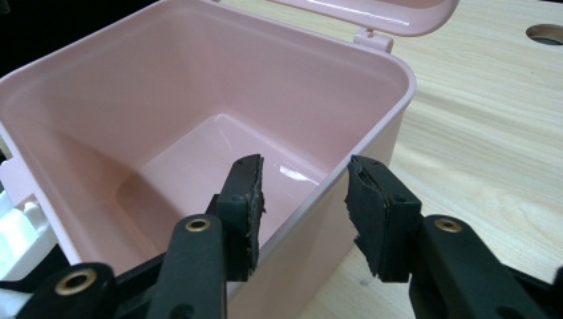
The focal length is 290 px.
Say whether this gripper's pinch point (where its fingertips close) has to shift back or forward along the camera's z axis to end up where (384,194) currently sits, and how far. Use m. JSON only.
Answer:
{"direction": "back", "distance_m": 0.039}

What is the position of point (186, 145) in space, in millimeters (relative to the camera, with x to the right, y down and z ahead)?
(-98, -14, 298)

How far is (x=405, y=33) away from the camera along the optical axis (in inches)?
5.51

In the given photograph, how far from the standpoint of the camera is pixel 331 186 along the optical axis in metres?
0.093

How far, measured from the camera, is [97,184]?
25.3cm

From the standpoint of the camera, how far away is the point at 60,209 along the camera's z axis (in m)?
0.109

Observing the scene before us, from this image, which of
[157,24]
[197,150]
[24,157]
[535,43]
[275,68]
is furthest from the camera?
[535,43]

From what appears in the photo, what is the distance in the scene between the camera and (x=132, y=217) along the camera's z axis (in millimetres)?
252

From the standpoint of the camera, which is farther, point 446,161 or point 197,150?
point 197,150

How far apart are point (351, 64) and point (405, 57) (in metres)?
0.227

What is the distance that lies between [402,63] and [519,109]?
220 millimetres

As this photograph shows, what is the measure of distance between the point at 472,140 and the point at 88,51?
1.063 ft

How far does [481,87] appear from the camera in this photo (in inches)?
11.82

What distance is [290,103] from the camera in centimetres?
23.0

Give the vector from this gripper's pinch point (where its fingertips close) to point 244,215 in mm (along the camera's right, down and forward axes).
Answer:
(-18, 7, -41)

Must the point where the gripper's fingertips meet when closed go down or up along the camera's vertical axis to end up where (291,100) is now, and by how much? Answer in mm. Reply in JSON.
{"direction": "up", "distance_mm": 53}

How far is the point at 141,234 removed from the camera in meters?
0.240

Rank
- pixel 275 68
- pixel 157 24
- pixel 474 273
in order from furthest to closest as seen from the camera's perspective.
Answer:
pixel 157 24
pixel 275 68
pixel 474 273

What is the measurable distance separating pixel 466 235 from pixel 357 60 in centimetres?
11.9

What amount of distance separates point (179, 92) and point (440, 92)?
0.268m

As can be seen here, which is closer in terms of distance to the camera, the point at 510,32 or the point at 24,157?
the point at 24,157

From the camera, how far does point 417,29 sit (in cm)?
13.7

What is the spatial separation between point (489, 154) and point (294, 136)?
0.170m

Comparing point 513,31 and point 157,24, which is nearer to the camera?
point 157,24

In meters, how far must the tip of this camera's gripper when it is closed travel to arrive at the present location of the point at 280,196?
0.138

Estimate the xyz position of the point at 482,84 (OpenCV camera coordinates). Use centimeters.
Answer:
(21.3, -7.9, 30.3)

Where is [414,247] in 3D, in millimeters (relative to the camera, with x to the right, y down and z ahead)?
(33, 22, 70)
